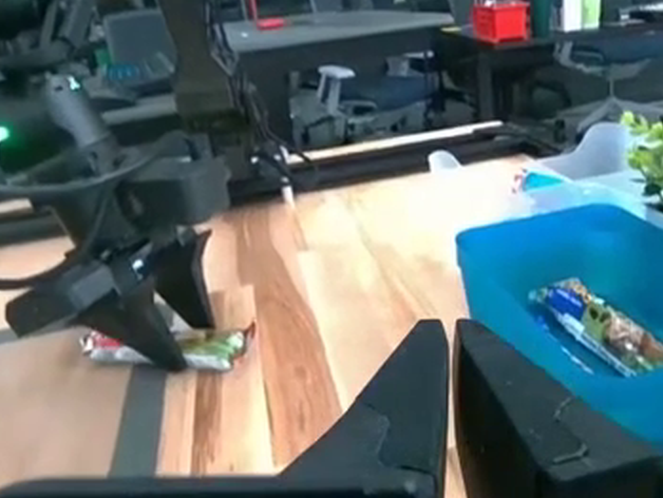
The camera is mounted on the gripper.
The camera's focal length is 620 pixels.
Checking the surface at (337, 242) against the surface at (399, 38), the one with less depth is the surface at (337, 242).
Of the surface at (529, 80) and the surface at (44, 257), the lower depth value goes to the surface at (44, 257).
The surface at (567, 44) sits 235 centimeters from the camera.
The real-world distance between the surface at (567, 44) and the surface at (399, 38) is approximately 149 centimeters.
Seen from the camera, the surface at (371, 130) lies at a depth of 315 centimeters.
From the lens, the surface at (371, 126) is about 313 centimeters away.
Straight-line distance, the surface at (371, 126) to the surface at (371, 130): 2 centimeters.
